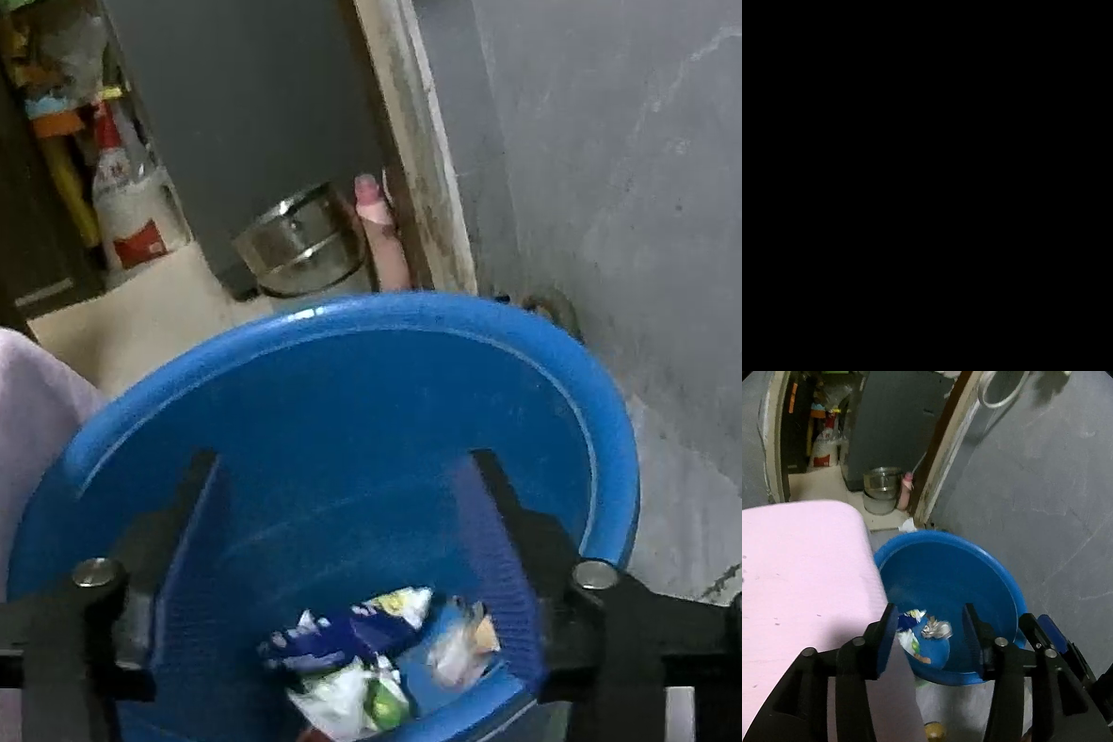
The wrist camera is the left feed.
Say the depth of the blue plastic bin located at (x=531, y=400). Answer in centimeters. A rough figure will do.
26 centimeters
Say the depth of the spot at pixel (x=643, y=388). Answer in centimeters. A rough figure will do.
73 centimeters
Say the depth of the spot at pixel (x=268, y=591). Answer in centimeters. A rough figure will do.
39 centimeters
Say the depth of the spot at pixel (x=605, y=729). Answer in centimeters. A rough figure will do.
6 centimeters
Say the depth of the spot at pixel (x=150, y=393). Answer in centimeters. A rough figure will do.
31 centimeters
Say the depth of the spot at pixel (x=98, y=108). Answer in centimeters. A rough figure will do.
140 centimeters
